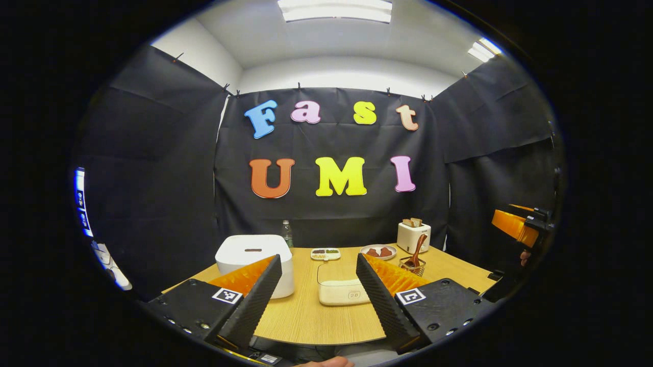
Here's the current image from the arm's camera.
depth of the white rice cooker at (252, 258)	36 cm
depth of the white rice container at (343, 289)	39 cm
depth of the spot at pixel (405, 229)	76 cm
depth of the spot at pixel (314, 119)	109 cm
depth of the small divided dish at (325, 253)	81 cm
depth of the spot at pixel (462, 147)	79 cm
